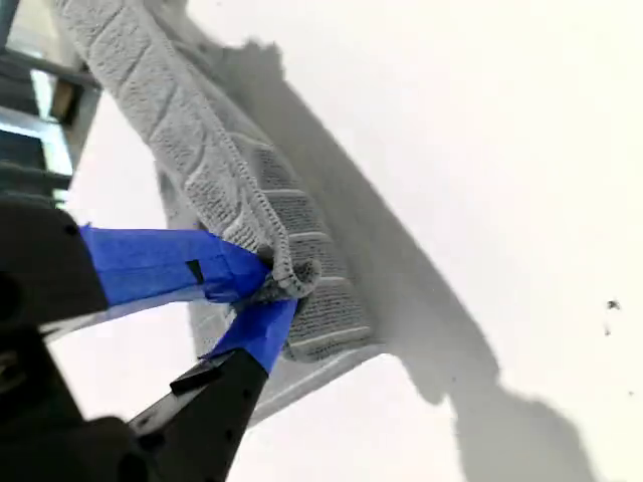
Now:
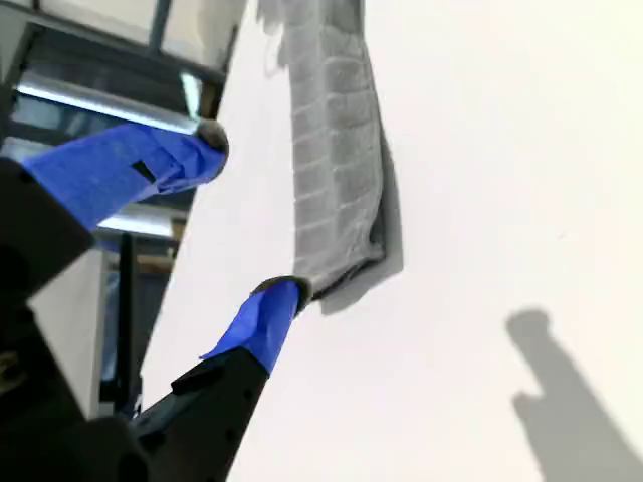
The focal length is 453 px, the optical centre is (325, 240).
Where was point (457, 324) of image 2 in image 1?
[353, 437]
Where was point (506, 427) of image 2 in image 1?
out of view
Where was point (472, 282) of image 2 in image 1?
[366, 397]
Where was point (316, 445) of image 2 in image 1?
out of view
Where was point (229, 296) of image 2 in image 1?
[99, 361]
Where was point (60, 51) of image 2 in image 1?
out of view
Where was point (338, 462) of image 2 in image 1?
out of view
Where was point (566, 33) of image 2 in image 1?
[442, 175]
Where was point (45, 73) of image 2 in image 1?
out of view
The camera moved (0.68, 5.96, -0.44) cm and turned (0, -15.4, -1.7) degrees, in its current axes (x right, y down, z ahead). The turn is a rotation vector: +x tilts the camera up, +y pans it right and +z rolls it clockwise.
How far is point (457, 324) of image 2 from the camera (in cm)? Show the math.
In image 1: (353, 437)
Lens distortion: small
Without the rotation = (353, 437) rotated by (0, 15.4, 1.7) degrees = (474, 450)
Shift in y = 450 - 324 = 126 px
Pixels from centre = 450 - 240 = 210 px
Depth = (focal length × move down - pixels from centre × move ahead) / shift = (453 × 5.96 - 210 × (-0.44)) / 126 = (2699.88 - (-92.4)) / 126 = 2792.28 / 126 = 22.2 cm
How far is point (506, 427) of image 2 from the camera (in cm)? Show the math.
In image 1: out of view, so can't triangulate
Depth ≈ 19.1 cm
